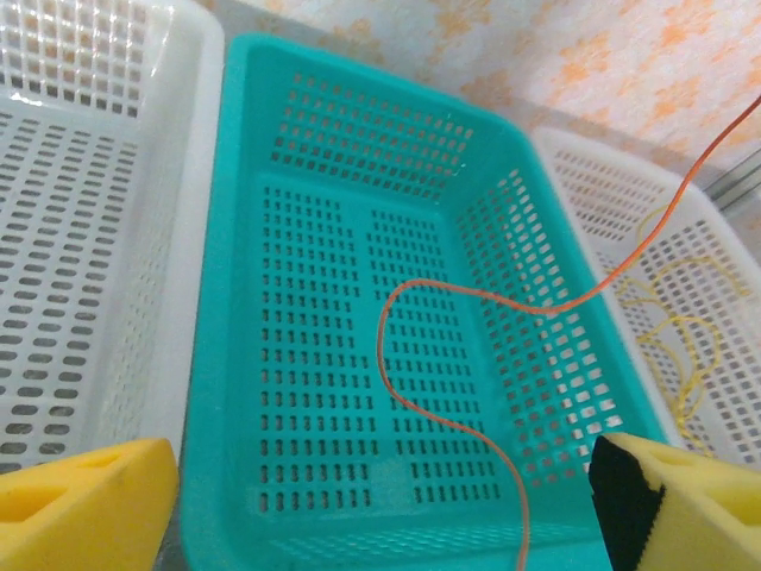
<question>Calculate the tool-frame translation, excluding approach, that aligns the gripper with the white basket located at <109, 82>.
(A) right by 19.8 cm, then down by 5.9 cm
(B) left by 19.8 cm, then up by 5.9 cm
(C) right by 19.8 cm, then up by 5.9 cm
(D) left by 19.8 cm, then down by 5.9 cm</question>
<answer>(B)</answer>
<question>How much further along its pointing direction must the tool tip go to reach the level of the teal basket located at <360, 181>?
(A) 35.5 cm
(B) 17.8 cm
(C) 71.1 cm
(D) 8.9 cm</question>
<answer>(A)</answer>
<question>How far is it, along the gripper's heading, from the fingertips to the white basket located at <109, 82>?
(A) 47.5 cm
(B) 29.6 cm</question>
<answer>(B)</answer>
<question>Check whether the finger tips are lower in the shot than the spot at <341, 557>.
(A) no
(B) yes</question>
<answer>(A)</answer>
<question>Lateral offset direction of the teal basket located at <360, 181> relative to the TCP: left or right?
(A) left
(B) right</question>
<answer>(A)</answer>
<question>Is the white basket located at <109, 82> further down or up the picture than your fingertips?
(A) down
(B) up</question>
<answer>(B)</answer>
